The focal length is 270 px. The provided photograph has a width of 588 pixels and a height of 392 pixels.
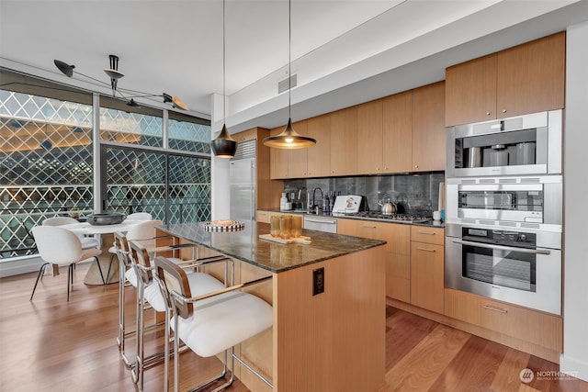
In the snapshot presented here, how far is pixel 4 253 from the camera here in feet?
12.4

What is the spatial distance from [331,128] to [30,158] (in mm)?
4349

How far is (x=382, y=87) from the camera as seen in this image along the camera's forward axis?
291cm

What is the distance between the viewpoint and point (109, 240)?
149 inches

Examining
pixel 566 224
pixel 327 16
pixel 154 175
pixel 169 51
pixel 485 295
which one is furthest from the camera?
pixel 154 175

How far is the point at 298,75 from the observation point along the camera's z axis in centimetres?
357

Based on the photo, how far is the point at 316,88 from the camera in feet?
10.3

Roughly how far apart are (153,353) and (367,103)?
3.40 metres

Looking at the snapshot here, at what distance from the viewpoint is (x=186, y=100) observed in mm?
5047

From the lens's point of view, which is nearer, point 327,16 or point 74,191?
point 327,16

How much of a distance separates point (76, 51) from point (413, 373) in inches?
192

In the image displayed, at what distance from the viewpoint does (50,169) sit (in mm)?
4008

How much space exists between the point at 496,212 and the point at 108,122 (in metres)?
5.53

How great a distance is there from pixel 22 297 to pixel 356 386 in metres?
3.73

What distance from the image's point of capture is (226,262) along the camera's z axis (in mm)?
1910

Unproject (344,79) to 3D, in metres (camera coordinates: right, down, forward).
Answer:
(0.53, -1.24, 2.85)

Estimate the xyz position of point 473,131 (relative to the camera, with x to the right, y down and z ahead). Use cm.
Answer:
(155, -55, 231)

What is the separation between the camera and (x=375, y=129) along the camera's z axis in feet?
10.9

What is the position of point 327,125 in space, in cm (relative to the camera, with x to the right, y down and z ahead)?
(49, -104, 394)

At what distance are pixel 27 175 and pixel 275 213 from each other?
359 centimetres

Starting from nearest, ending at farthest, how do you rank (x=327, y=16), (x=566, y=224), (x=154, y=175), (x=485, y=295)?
(x=566, y=224) < (x=485, y=295) < (x=327, y=16) < (x=154, y=175)

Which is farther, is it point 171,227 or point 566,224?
point 171,227

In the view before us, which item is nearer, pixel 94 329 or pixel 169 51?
pixel 94 329
